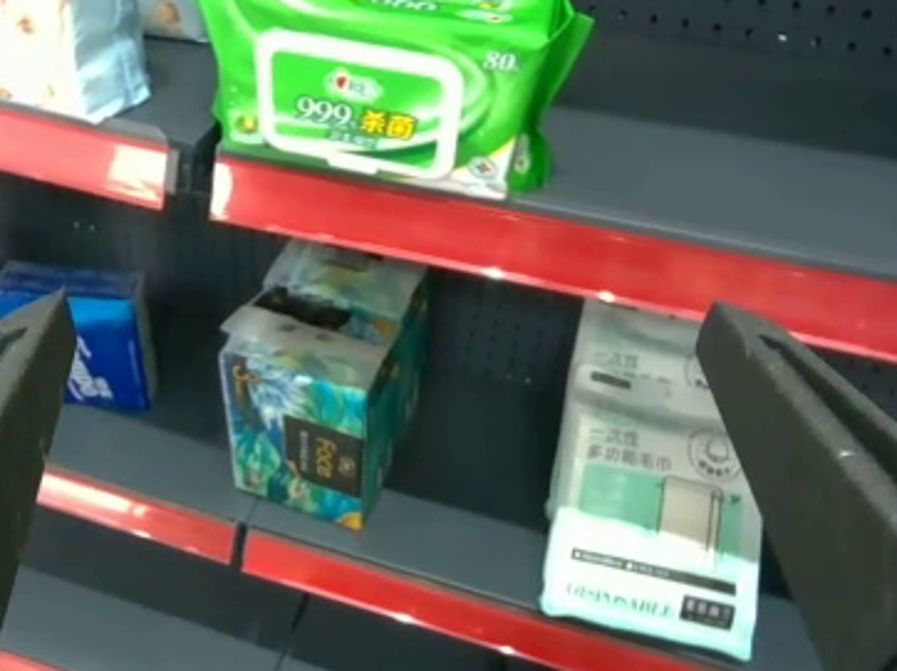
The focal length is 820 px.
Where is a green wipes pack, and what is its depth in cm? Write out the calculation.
Location: (382, 65)
Opposite edges: (214, 60), (556, 95)
Span in the image = sqrt((556 - 214)^2 + (95 - 60)^2) = 344 px
Actual span ≈ 18.7 cm
Depth = focal length * actual span / span in the image = 820 * 18.7 / 344 = 44.6 cm
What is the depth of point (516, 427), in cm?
85.6
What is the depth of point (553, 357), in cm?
86.9
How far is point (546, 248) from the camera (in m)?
0.462
